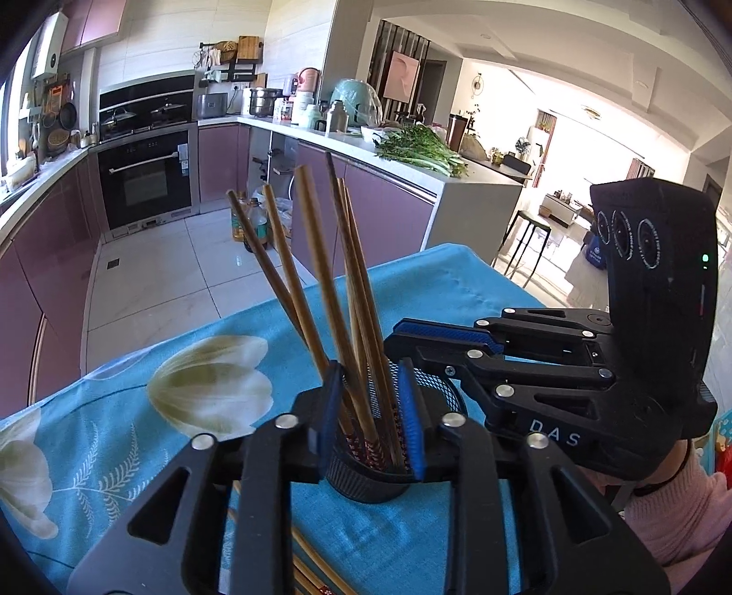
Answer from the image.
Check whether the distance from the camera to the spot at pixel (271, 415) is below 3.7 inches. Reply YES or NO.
NO
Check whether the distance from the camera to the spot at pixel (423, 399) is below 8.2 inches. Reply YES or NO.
YES
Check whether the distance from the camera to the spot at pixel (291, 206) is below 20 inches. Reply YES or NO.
NO
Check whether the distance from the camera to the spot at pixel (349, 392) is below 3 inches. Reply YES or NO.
NO
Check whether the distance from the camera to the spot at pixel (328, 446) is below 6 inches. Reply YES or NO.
YES
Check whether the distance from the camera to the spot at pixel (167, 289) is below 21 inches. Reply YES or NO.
NO
